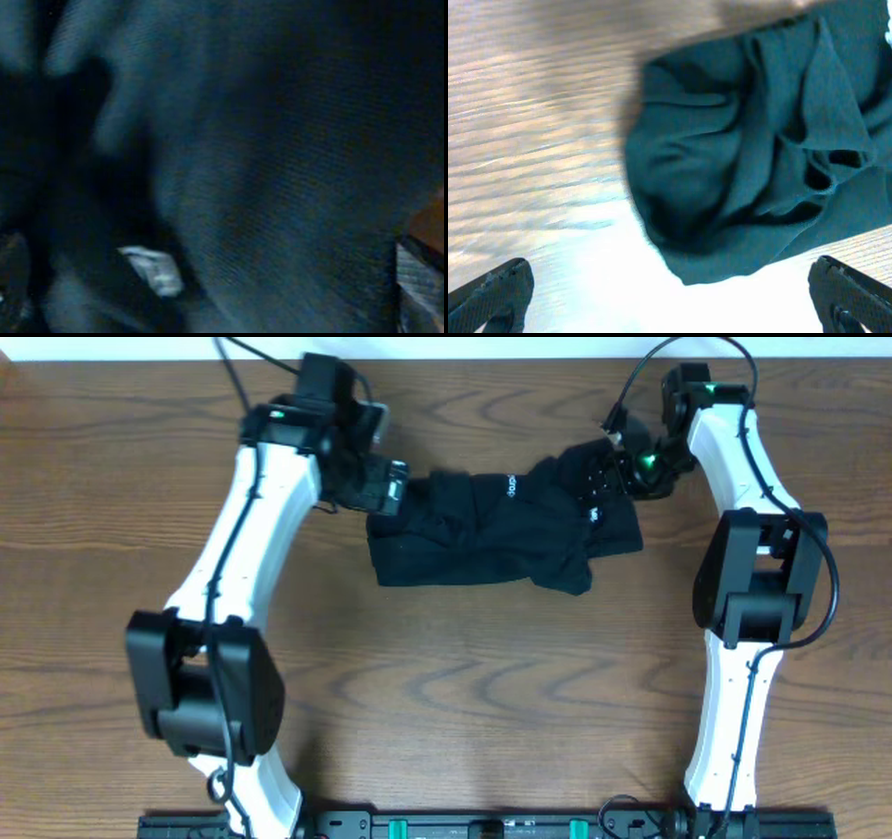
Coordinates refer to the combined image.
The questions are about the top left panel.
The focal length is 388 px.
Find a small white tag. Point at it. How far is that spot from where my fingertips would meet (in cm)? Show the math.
Where the fingertips would meet: at (195, 259), depth: about 9.5 cm
Small white tag: at (149, 266), depth: about 10.9 cm
Ahead = object depth - fingertip depth = 10.9 - 9.5 = 1.4 cm
Right of the fingertips: about -1.3 cm
Down from the fingertips: about 0.7 cm
Straight-line distance = sqrt(ahead^2 + right^2 + down^2) = sqrt(1.4^2 + (-1.3)^2 + 0.7^2) = 2.0 cm
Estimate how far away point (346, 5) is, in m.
0.079
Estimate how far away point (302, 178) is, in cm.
9.0
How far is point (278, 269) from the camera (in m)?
0.095
